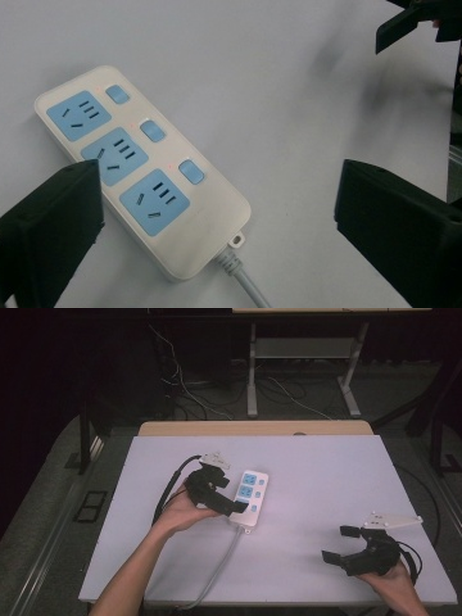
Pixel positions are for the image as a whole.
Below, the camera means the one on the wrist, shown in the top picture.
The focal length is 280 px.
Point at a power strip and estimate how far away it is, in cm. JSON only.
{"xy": [204, 225], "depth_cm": 17.8}
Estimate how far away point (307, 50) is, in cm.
32.5
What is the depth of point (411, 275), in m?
0.070
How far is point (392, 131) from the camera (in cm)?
28.8
